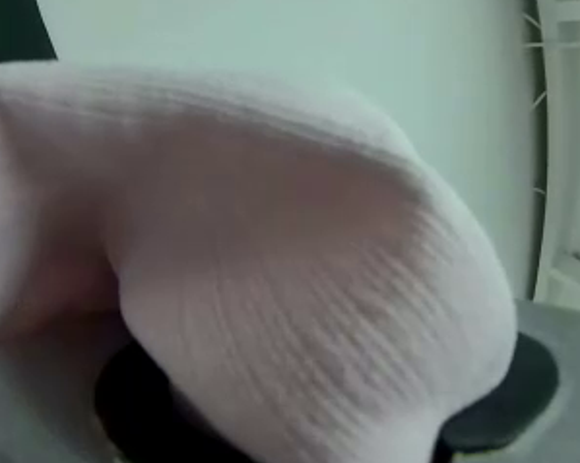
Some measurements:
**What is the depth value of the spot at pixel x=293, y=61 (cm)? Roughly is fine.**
87

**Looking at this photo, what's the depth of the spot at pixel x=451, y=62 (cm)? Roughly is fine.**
103

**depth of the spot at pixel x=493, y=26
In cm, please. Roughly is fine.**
100

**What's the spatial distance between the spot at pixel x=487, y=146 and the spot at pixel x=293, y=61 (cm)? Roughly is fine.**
120

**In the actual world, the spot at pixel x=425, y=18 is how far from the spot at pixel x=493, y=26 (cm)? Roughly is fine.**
49

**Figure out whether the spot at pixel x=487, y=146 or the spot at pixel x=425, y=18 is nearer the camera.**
spot at pixel x=425, y=18

